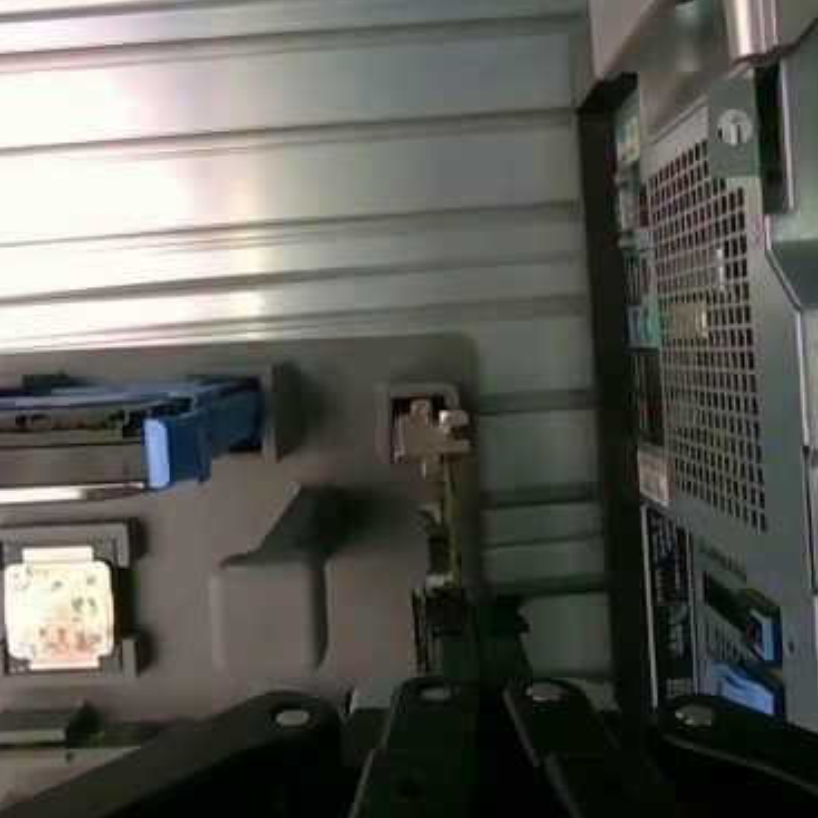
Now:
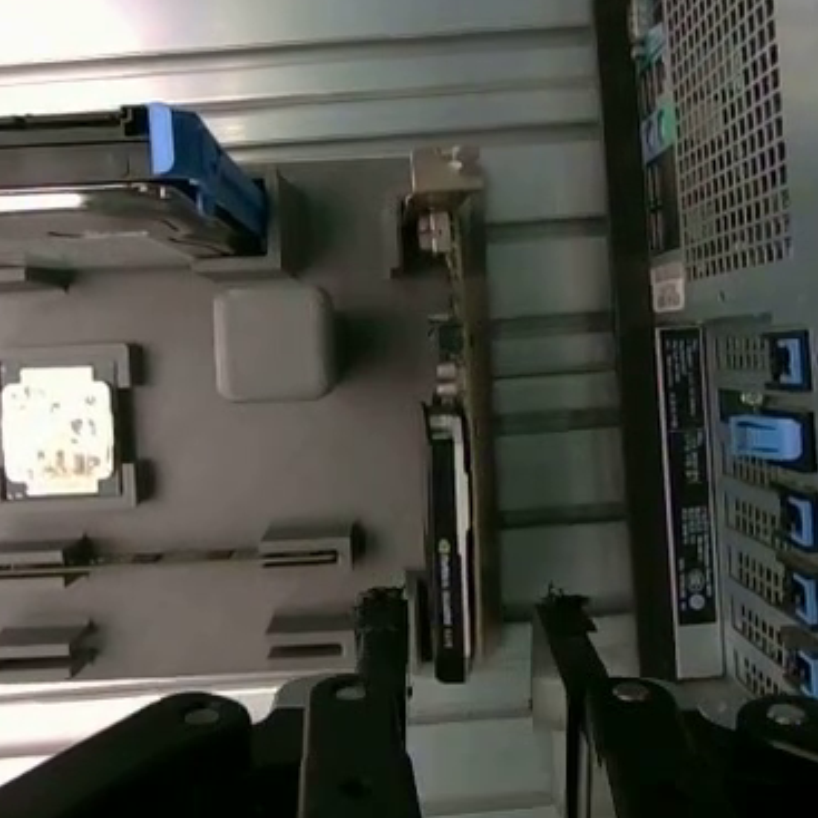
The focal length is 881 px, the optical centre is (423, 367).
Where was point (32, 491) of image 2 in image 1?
[34, 665]
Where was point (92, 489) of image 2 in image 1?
[93, 664]
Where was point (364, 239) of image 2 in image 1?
[357, 416]
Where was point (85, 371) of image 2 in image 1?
[86, 551]
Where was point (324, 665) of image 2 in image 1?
out of view
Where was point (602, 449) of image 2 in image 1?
[590, 615]
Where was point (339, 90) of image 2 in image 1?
[333, 267]
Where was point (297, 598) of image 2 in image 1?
hidden
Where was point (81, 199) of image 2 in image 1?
[81, 493]
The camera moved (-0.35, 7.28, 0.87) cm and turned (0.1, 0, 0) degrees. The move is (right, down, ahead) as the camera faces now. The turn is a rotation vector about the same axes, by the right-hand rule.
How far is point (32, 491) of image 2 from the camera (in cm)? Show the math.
Same point in image 1: (34, 665)
Lens distortion: small
Corrected for the turn = (34, 665) rotated by (-0.1, 0, 0) degrees = (34, 667)
Disparity in y = 667 − 491 = 176 px
Pixels from centre = 667 − 367 = 300 px
Depth = (focal length × move down − pixels from centre × move ahead) ÷ disparity = (881 × 7.28 − 300 × 0.87) ÷ 176 = (6413.68 − 261) ÷ 176 = 6152.68 ÷ 176 = 35.0 cm
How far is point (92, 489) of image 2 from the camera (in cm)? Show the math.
Same point in image 1: (93, 664)
Lens distortion: small
Corrected for the turn = (93, 664) rotated by (-0.1, 0, 0) degrees = (93, 666)
Disparity in y = 666 − 489 = 177 px
Pixels from centre = 666 − 367 = 299 px
Depth = (focal length × move down − pixels from centre × move ahead) ÷ disparity = (881 × 7.28 − 299 × 0.87) ÷ 177 = (6413.68 − 260.13) ÷ 177 = 6153.55 ÷ 177 = 34.8 cm
